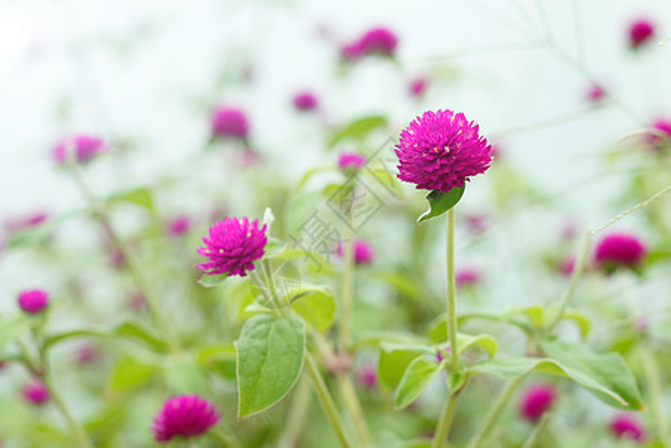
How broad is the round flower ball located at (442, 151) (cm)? 2.0 cm.
